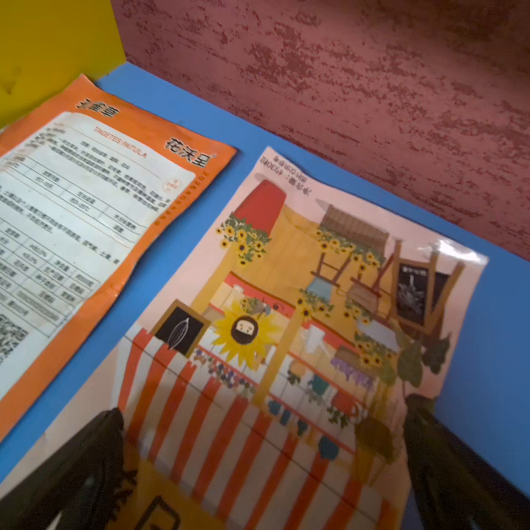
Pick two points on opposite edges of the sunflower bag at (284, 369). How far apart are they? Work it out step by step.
Actual size ≈ 10.5 cm
Edges: (136, 320), (405, 409)
Apparent size = sqrt((405 - 136)^2 + (409 - 320)^2) = 283 px
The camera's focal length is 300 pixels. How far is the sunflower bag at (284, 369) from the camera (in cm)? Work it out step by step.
Depth = focal length * actual size / apparent size = 300 * 10.5 / 283 = 11.1 cm
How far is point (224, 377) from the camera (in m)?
0.108
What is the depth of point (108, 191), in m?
0.143
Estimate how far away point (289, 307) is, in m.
0.122
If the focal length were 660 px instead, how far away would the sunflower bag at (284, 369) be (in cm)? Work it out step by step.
Depth = focal length * actual size / apparent size = 660 * 10.5 / 283 = 24.5 cm
